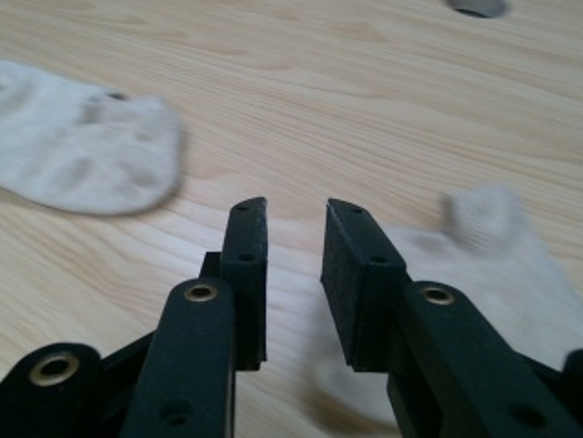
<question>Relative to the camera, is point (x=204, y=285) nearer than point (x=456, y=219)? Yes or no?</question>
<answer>Yes</answer>
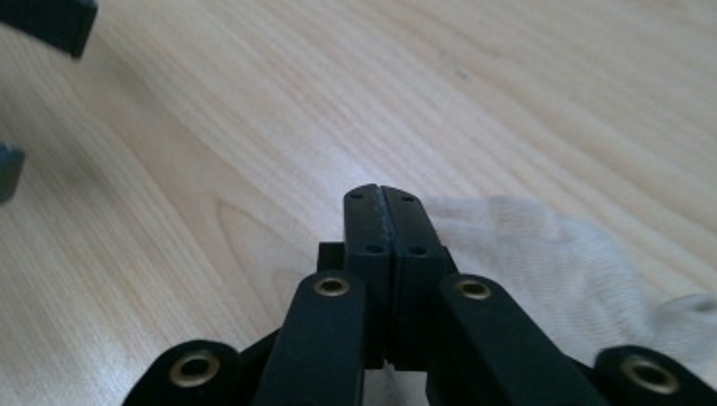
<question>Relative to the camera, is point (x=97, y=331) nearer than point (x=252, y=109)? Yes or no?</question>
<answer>Yes</answer>
